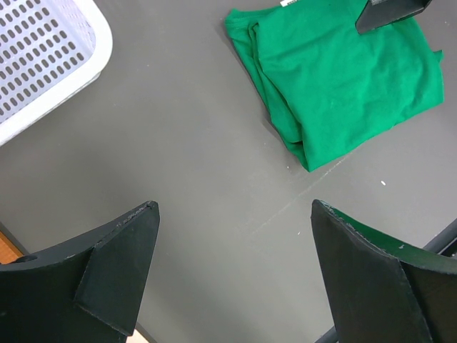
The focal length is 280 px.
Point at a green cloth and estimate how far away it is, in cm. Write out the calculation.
Location: (335, 87)
Edge pixels: (260, 96), (414, 19)
Size in pixels = √((414 - 260)² + (96 - 19)²) = 172 px
Actual size ≈ 22.8 cm
Distance from the camera = focal length × actual size / size in pixels = 280 × 22.8 / 172 = 37.1 cm
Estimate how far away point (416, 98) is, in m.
0.367
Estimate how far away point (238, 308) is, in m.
0.385
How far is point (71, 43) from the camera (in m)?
0.334
